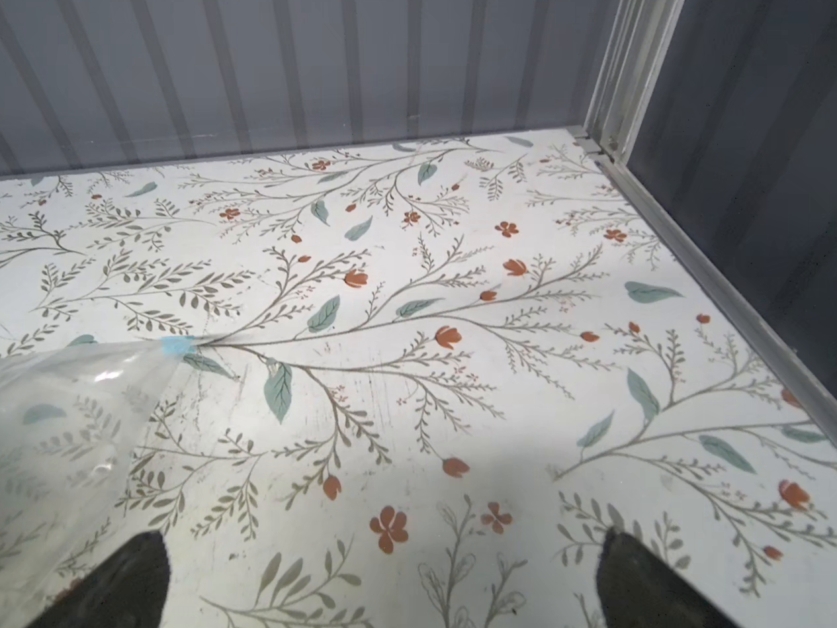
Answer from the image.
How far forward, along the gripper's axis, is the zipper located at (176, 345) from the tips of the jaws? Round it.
0.16 m
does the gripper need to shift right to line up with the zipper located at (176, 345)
no
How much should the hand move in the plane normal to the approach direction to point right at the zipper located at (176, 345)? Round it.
0.12 m to the left, 0.05 m down
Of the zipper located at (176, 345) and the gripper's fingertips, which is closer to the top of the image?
the zipper located at (176, 345)
